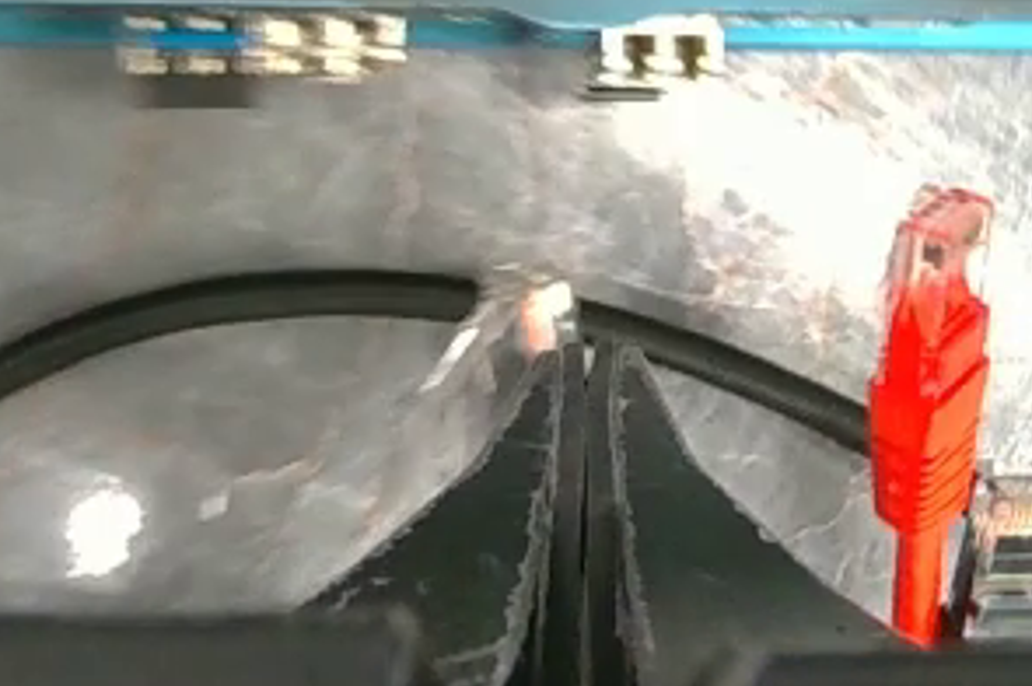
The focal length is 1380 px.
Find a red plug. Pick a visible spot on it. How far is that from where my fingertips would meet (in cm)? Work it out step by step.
Where the fingertips would meet: at (588, 380), depth ≈ 14.9 cm
Red plug: at (928, 386), depth ≈ 15.5 cm
Forward = object depth - fingertip depth = 15.5 - 14.9 = 0.6 cm
Right of the fingertips ≈ 3.8 cm
Down from the fingertips ≈ 0.2 cm
Distance = √(forward² + right² + down²) = √(0.6² + 3.8² + 0.2²) = 3.9 cm
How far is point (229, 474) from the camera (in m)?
0.184
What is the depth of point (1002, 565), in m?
0.171
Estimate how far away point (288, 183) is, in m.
0.183
